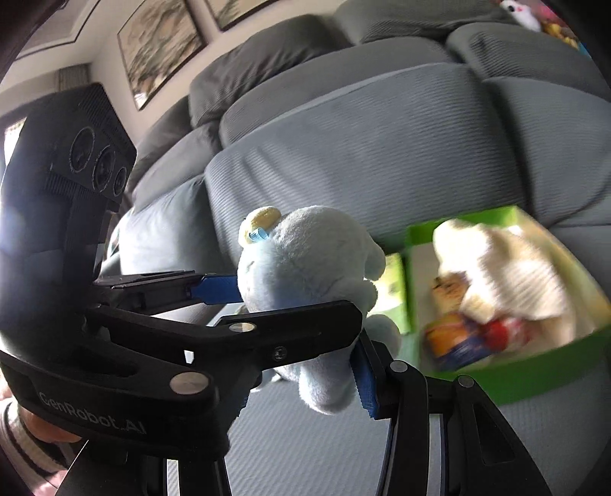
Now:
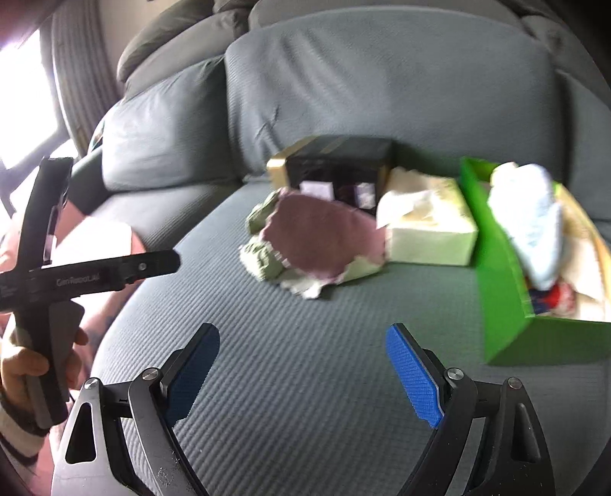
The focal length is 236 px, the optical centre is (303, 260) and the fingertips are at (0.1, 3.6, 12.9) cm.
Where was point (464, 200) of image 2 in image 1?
[401, 273]
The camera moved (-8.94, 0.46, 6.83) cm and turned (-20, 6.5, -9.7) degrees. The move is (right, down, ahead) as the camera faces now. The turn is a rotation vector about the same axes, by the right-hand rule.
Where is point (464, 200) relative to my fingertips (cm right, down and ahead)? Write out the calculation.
Match in image 1: (401, 273)
Lens distortion: too large to triangulate
Estimated depth ≈ 21.8 cm
Right of the camera ≈ 18.4 cm
Down from the camera ≈ -6.8 cm
Offset = (right, down, depth) - fingertips = (18.4, -6.8, 21.8) - (0.1, 3.6, 12.9) = (18.3, -10.4, 8.9) cm
Between the fingers? no
